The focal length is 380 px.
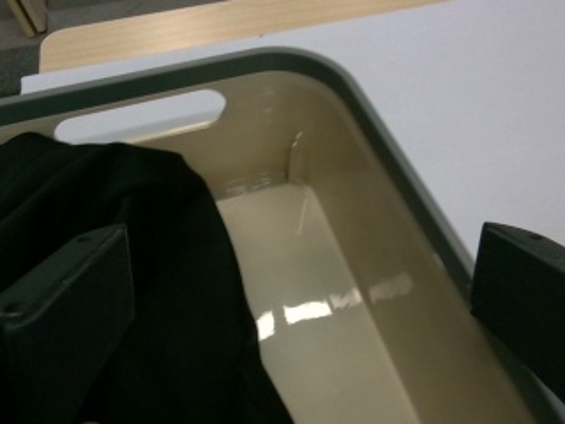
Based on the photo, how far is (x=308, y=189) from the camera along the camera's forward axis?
0.251 meters

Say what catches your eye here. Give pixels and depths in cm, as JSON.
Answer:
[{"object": "black cloth", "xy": [173, 251], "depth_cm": 18.8}]

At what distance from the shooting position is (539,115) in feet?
1.002

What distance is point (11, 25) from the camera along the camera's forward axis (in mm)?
1596

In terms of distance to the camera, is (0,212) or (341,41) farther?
(341,41)

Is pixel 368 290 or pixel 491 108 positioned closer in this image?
pixel 368 290

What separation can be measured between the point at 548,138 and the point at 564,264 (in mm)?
270

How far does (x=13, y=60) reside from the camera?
1.475m

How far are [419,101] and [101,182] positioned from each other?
0.824ft

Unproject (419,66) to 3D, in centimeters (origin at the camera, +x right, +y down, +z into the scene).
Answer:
(11.8, -12.6, 33.4)

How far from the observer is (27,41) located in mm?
1544

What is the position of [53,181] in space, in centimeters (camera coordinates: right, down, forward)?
(-9.1, -1.2, 14.9)

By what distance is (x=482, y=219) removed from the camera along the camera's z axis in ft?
0.823

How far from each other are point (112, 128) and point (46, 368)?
0.251 metres

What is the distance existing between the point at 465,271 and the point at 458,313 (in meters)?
0.016

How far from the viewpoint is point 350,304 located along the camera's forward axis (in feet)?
0.704

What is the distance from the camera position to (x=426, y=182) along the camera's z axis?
0.872 feet

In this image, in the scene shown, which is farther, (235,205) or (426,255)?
(235,205)
